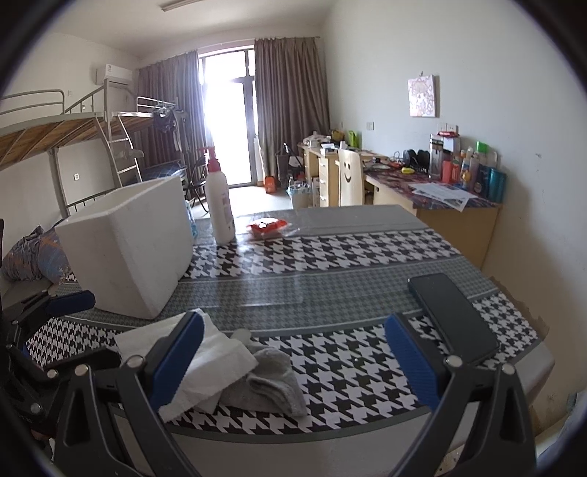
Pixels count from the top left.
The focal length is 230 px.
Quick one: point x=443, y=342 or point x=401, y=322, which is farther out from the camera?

point x=443, y=342

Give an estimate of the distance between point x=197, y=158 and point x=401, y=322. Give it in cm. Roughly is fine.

396

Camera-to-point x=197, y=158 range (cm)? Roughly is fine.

332

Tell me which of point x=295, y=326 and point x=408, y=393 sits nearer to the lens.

point x=408, y=393

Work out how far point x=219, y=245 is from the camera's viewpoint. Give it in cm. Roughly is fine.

44

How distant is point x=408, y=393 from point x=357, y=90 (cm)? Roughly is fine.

276

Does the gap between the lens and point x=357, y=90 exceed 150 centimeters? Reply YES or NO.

YES.

